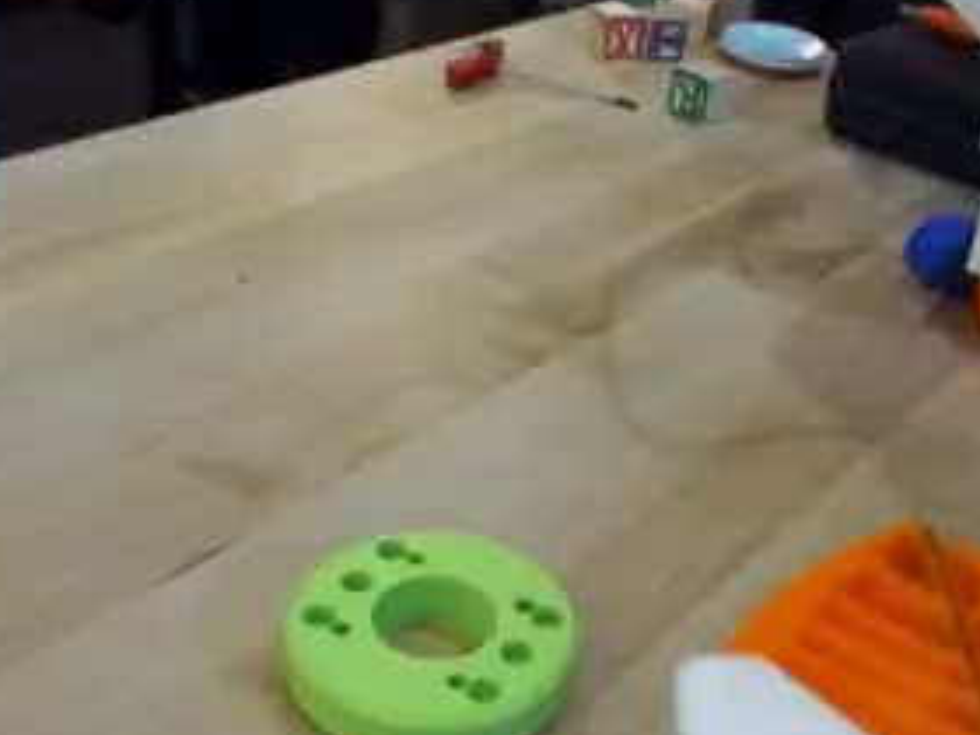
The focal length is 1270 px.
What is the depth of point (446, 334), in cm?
56.5
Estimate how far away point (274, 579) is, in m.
0.42
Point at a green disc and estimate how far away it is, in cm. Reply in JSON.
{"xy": [432, 638], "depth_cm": 40.4}
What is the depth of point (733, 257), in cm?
66.9
